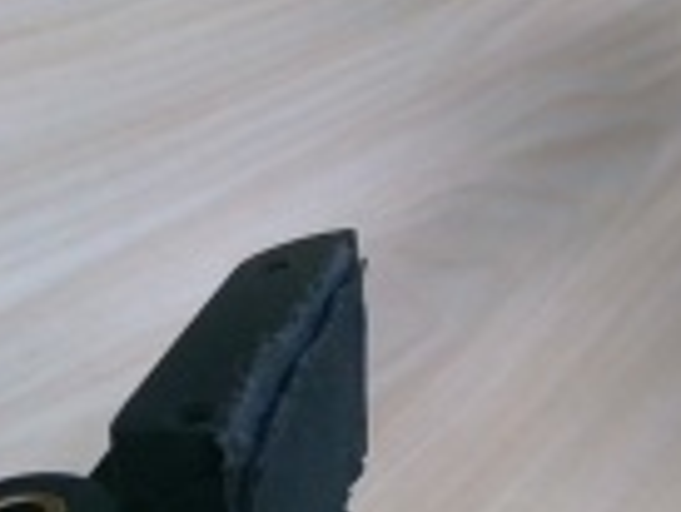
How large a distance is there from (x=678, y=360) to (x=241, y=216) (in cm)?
13.2

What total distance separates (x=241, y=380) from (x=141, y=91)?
230mm

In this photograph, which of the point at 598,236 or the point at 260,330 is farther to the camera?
the point at 598,236

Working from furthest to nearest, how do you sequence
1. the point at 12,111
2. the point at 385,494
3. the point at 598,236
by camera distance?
1. the point at 598,236
2. the point at 12,111
3. the point at 385,494

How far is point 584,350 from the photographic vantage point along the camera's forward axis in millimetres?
298

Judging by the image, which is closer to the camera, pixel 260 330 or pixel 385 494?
pixel 260 330

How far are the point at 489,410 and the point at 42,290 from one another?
110 mm

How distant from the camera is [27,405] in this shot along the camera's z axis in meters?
0.243

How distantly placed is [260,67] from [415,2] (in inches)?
2.54

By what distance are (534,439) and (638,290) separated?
6.6 centimetres

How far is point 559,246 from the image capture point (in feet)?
1.033

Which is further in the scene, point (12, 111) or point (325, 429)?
point (12, 111)

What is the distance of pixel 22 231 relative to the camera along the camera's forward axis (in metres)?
0.264

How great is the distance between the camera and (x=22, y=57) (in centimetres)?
29.0

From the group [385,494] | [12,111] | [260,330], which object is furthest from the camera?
[12,111]

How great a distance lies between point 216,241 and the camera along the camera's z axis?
0.279 m

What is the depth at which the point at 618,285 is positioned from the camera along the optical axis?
315 millimetres

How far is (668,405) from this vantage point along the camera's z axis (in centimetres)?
29.7

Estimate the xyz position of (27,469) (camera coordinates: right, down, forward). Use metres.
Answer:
(-0.061, 0.043, 0.236)

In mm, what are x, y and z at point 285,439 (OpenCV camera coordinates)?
(-3, 13, 77)

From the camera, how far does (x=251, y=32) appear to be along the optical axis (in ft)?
1.049

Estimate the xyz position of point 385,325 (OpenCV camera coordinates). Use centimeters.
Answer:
(1.3, 1.8, 28.1)
